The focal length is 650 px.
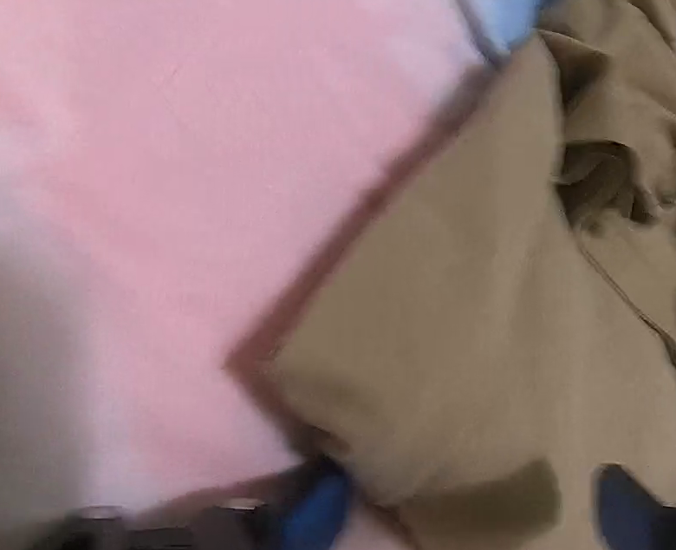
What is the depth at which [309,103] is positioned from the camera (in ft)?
0.581

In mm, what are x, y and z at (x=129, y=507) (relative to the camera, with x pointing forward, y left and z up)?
(113, 41, -43)

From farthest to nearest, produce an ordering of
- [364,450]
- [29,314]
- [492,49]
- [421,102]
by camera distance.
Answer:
[492,49]
[421,102]
[364,450]
[29,314]

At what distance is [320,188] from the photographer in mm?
171

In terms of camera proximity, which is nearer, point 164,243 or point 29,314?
point 29,314

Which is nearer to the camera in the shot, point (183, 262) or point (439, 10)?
point (183, 262)

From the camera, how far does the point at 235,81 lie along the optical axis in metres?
0.160

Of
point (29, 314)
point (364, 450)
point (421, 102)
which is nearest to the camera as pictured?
point (29, 314)

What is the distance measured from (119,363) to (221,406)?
0.024 metres

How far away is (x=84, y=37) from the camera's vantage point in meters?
0.133

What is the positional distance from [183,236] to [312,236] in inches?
1.46

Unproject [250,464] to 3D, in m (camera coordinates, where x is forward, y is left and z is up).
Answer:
(0.133, 0.020, -0.040)

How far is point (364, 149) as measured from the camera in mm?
186

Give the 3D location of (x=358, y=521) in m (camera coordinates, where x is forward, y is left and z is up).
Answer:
(0.138, -0.003, -0.055)

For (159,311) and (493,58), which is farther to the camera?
(493,58)

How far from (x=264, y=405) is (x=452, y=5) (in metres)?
0.187

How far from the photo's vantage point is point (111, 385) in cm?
11.9

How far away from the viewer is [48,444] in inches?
4.22

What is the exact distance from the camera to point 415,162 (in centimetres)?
20.2

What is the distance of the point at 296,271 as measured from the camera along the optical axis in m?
0.157

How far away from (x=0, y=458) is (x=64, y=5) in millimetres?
97

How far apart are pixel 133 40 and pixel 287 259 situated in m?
0.066
